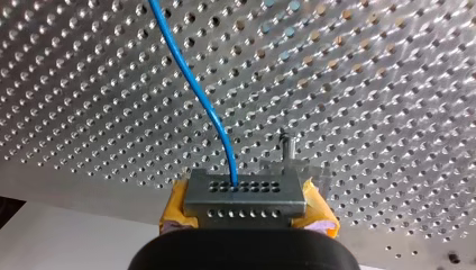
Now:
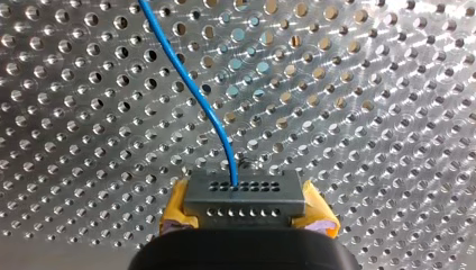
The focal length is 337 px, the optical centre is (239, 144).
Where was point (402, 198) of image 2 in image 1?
[418, 176]
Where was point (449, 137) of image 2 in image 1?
[468, 130]
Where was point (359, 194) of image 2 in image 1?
[381, 169]
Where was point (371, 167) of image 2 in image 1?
[394, 148]
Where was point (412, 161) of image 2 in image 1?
[432, 146]
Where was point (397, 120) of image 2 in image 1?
[423, 113]
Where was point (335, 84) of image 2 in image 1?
[371, 79]
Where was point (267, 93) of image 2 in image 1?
[311, 83]
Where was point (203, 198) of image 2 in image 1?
moved
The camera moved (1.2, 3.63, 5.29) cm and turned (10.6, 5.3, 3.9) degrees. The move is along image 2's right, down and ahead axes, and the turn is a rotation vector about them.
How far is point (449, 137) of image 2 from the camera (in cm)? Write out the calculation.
Match in image 1: (468, 130)
Lens distortion: small
With the camera's turn undone = (468, 130) rotated by (-10.6, -5.3, -3.9) degrees = (427, 178)
Disparity in y = 178 - 137 = 41 px
Pixels from centre = 178 - 144 = 34 px
Depth = (focal length * move down - pixels from centre * move ahead) / disparity = (337 * 3.63 - 34 * 5.29) / 41 = (1223.31 - 179.86) / 41 = 1043.45 / 41 = 25.5 cm
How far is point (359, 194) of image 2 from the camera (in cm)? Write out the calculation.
Match in image 1: (381, 169)
Lens distortion: small
With the camera's turn undone = (381, 169) rotated by (-10.6, -5.3, -3.9) degrees = (352, 223)
Disparity in y = 223 - 194 = 29 px
Pixels from centre = 223 - 144 = 79 px
Depth = (focal length * move down - pixels from centre * move ahead) / disparity = (337 * 3.63 - 79 * 5.29) / 29 = (1223.31 - 417.91) / 29 = 805.4 / 29 = 27.8 cm
